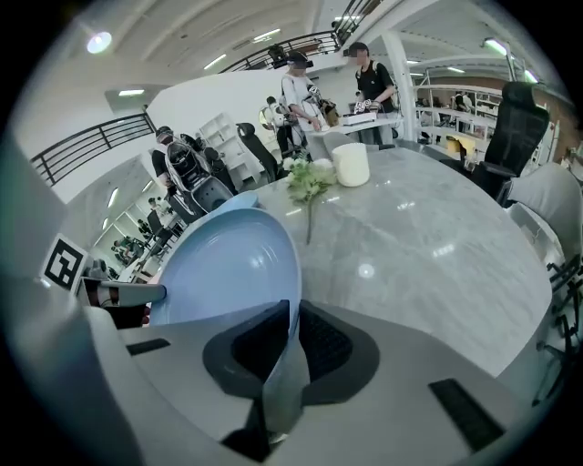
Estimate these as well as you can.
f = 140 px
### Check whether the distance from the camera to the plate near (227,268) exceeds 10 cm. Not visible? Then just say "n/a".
yes

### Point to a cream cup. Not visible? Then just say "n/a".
(352,165)

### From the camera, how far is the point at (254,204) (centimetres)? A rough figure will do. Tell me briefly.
44 cm or so.

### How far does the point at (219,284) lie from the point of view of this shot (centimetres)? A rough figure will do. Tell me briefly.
17 cm from the camera.

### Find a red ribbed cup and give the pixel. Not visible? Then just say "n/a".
n/a

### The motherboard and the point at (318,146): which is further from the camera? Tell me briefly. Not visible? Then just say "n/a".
n/a

